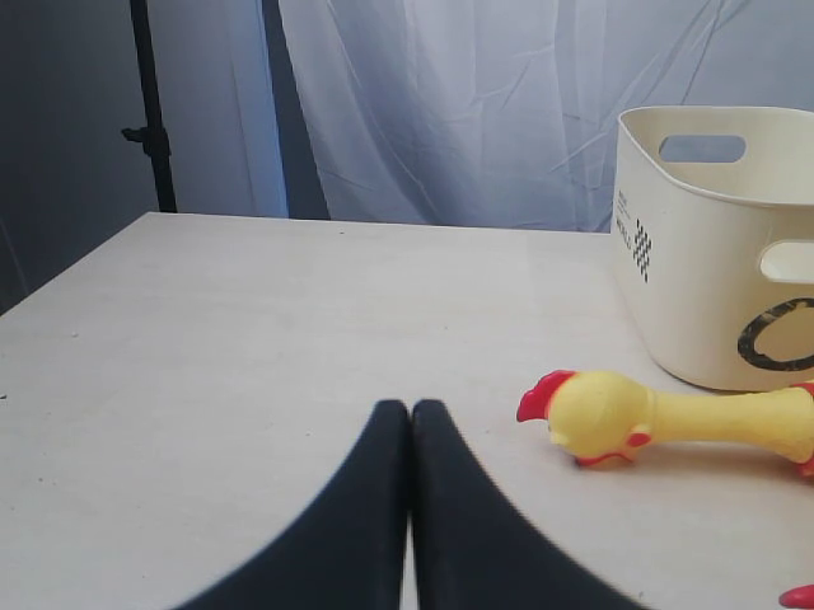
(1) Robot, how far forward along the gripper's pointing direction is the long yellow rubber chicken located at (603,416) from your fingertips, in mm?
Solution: About 200 mm.
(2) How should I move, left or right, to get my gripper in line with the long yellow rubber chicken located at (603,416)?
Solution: Right.
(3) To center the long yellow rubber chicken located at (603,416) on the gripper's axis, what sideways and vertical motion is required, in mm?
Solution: 108 mm right, 124 mm down.
